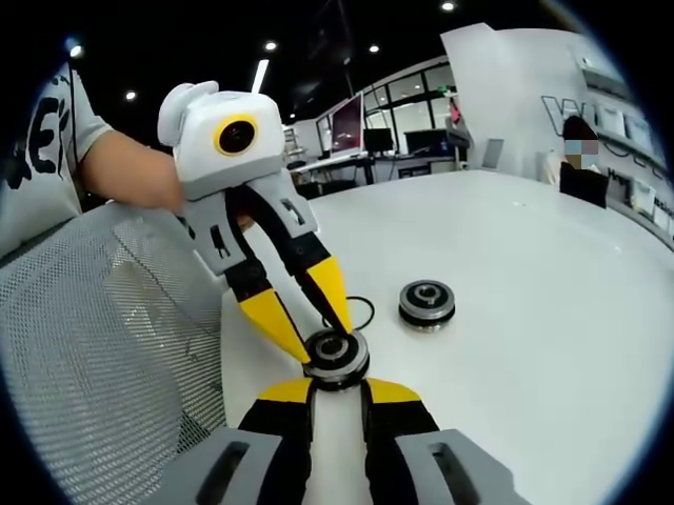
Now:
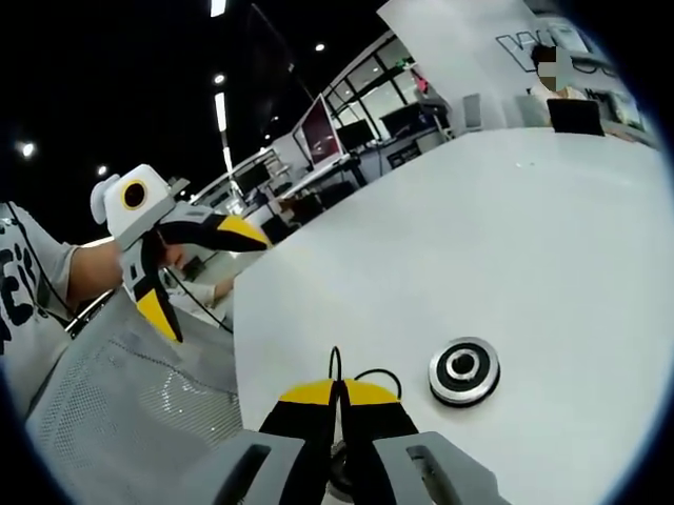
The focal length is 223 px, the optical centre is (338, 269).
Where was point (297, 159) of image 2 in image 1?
[312, 146]
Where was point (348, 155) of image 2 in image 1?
[366, 153]
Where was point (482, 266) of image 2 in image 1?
[454, 254]
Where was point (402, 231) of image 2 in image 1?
[396, 221]
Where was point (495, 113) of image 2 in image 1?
[513, 161]
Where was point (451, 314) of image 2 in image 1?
[422, 274]
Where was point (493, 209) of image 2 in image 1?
[476, 224]
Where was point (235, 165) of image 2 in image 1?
hidden
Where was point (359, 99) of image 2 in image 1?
[391, 109]
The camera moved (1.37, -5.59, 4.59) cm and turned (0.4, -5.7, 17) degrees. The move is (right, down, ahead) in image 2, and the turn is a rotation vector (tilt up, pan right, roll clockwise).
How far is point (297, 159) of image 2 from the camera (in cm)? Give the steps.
In image 1: (312, 146)
Lens distortion: too large to triangulate
Depth by eye ≈ 433.1 cm
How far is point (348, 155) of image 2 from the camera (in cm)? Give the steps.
In image 1: (366, 153)
Lens distortion: too large to triangulate
Depth by eye ≈ 64.1 cm
